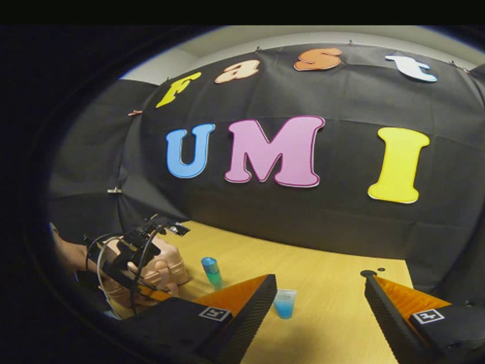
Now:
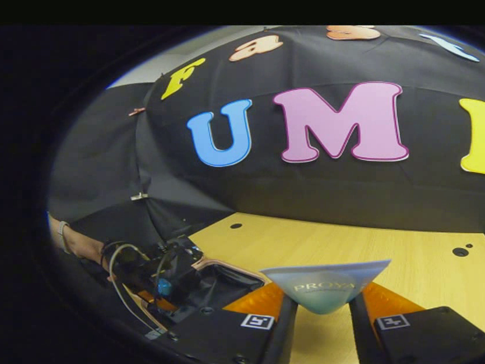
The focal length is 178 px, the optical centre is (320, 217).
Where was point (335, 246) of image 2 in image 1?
[252, 256]
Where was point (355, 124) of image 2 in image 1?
[280, 154]
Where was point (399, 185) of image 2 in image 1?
[311, 208]
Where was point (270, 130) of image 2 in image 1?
[222, 153]
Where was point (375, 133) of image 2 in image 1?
[293, 163]
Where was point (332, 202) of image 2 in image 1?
[257, 219]
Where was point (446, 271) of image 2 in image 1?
[344, 288]
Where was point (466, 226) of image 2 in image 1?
[383, 252]
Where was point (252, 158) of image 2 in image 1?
[205, 175]
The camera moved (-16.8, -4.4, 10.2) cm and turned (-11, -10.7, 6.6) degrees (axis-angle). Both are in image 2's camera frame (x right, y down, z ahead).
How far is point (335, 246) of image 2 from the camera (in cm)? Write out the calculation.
In image 1: (252, 256)
Lens distortion: too large to triangulate
Depth ≈ 56.4 cm
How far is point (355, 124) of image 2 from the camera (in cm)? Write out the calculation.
In image 1: (280, 154)
Lens distortion: too large to triangulate
Depth ≈ 41.5 cm
